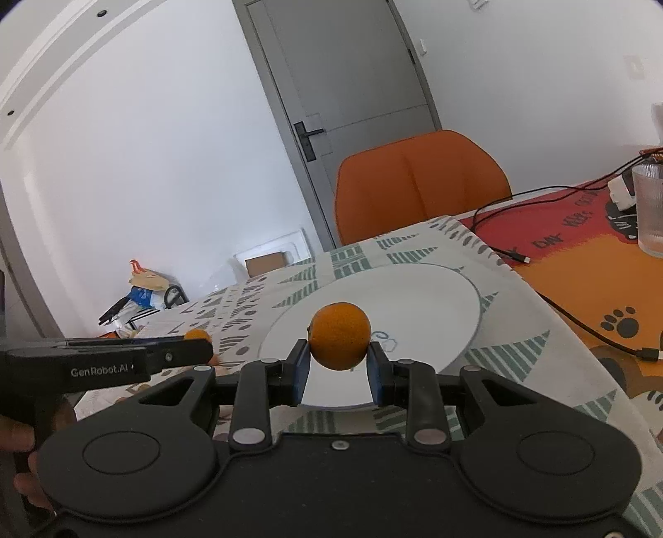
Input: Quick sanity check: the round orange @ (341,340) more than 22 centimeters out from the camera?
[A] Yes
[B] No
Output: [B] No
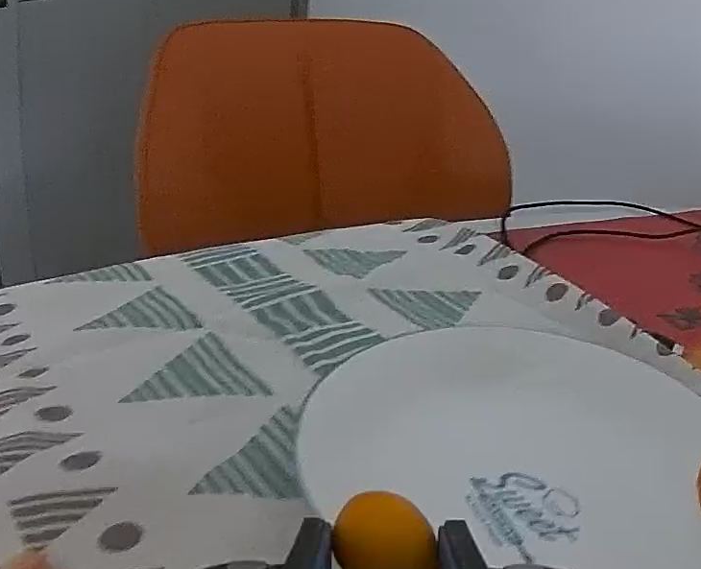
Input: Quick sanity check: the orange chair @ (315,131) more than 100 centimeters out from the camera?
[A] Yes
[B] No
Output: [B] No
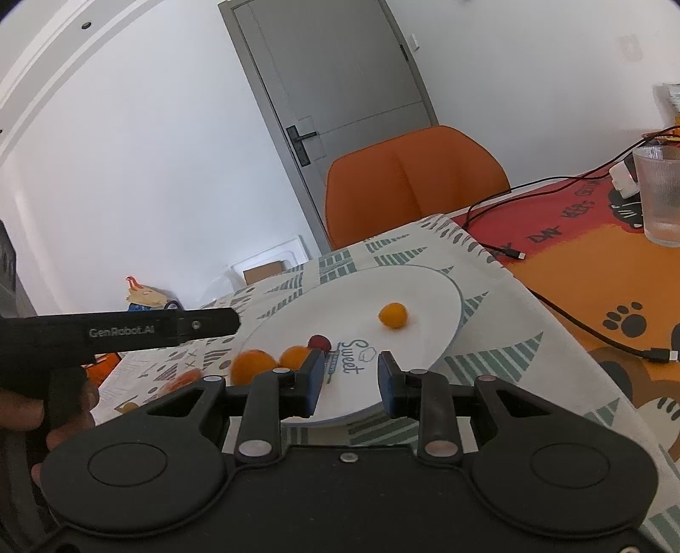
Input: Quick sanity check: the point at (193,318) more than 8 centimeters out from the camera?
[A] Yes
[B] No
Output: [A] Yes
